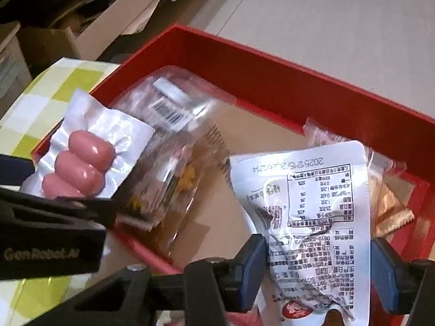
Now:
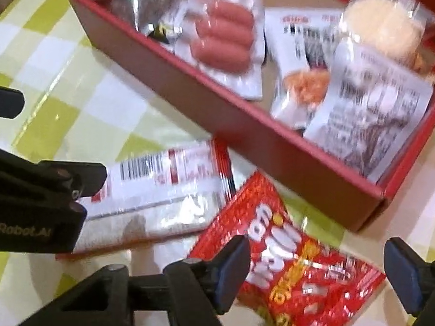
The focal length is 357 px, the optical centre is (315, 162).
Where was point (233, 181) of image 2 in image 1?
out of view
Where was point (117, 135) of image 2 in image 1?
hidden
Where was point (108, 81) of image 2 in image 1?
hidden
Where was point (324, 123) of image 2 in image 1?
hidden
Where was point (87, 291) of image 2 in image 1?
on the gripper
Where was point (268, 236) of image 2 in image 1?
out of view
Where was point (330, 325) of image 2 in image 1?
out of view
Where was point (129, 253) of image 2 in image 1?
out of view
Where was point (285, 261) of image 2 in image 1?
out of view
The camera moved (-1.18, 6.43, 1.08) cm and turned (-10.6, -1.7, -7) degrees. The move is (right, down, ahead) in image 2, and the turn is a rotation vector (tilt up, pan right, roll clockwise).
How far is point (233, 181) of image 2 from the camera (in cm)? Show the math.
Match in image 1: out of view, so can't triangulate
Depth by eye: about 22.1 cm
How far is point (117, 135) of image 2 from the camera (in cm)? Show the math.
Match in image 1: hidden, so can't triangulate
Depth by eye: about 22.8 cm
